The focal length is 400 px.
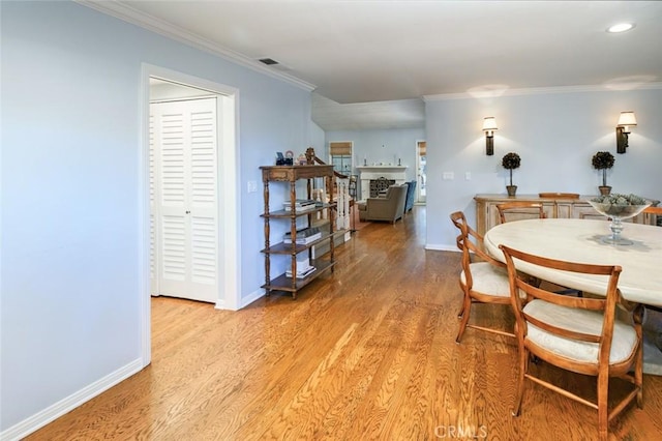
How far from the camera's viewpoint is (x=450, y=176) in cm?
571

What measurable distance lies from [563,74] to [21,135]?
4776 mm

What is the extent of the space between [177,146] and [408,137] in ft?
32.9

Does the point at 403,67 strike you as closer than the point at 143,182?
No

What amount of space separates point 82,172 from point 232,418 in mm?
1515

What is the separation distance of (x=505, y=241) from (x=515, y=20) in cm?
147

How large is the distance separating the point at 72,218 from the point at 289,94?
2.79 metres

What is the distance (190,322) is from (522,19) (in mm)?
3312

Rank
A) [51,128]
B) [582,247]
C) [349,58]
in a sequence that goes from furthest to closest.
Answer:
[349,58]
[582,247]
[51,128]

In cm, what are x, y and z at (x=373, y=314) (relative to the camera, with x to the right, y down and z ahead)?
(37, 80, 343)

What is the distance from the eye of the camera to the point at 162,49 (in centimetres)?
268

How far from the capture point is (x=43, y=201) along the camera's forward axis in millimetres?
1971

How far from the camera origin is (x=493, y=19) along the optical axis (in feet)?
8.59

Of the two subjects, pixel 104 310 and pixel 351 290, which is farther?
pixel 351 290

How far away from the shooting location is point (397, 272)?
473 cm

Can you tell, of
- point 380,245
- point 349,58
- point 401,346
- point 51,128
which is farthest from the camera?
point 380,245

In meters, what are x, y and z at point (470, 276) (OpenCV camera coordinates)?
(0.93, 0.38, 2.68)

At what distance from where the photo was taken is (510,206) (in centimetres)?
371

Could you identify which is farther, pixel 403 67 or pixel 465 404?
pixel 403 67

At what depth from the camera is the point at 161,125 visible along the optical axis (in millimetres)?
3734

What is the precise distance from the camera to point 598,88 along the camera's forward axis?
16.3ft

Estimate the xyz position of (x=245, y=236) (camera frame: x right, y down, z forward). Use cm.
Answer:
(-79, 15, 369)

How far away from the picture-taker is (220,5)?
237 centimetres
